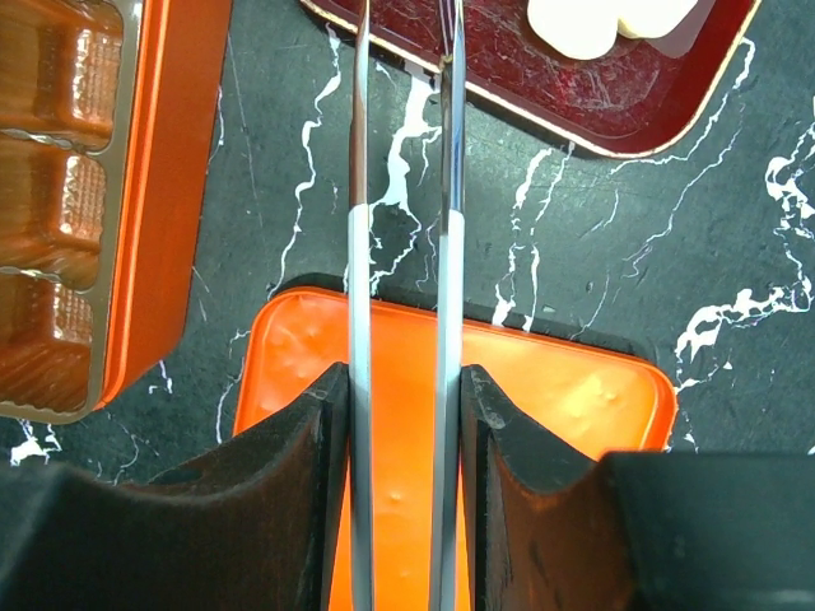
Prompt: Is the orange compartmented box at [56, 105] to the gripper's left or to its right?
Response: Left

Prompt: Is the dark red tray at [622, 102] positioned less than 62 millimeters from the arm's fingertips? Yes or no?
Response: No

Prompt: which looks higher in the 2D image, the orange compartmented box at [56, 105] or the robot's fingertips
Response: The orange compartmented box at [56, 105]

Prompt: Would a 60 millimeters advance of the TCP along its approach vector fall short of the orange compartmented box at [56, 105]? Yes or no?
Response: Yes

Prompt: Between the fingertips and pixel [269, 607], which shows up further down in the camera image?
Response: Pixel [269, 607]

